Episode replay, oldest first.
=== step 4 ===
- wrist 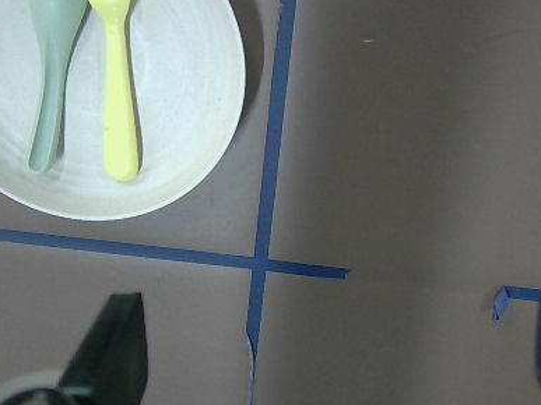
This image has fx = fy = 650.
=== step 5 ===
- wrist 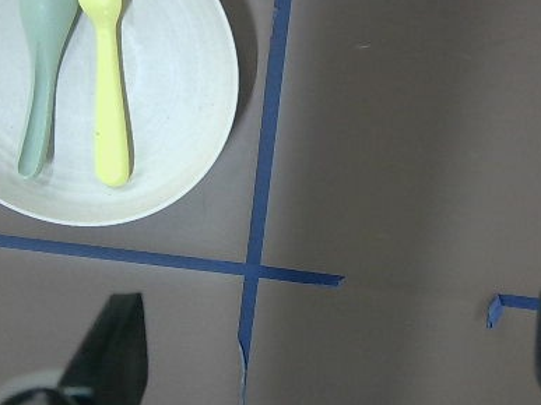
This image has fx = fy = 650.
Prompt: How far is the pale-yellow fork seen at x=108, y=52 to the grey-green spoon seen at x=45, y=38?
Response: 3.6 centimeters.

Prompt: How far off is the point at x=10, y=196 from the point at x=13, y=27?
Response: 10.5 centimeters.

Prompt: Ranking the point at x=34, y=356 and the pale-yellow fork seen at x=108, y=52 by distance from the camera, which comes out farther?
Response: The point at x=34, y=356.

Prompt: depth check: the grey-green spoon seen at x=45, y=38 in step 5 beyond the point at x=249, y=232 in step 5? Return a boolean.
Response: False

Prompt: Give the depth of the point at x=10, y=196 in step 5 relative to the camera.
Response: 41.9 centimeters.

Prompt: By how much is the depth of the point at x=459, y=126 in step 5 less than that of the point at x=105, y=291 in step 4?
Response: 8.0 centimeters.

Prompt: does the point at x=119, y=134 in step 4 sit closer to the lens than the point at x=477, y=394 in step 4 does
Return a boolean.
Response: True

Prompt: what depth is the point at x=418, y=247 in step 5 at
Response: 43.9 centimeters.

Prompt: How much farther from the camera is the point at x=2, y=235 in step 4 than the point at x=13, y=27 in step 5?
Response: 7.5 centimeters.

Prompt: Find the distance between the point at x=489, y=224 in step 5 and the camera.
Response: 42.8 centimeters.

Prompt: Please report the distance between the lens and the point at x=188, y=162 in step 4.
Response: 41.6 centimeters.

